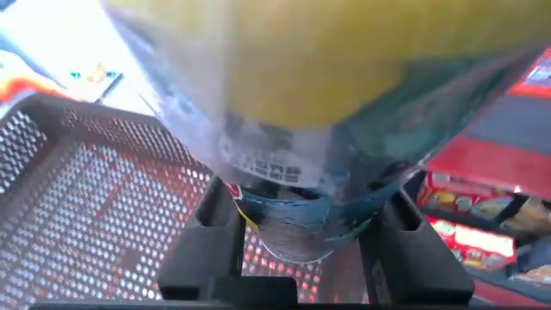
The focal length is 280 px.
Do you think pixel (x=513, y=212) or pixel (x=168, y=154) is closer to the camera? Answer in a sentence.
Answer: Pixel (x=168, y=154) is nearer the lens.
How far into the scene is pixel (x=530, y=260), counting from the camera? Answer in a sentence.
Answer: Its depth is about 41.8 cm.
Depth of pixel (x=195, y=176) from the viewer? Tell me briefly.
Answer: Close to 37.6 cm.
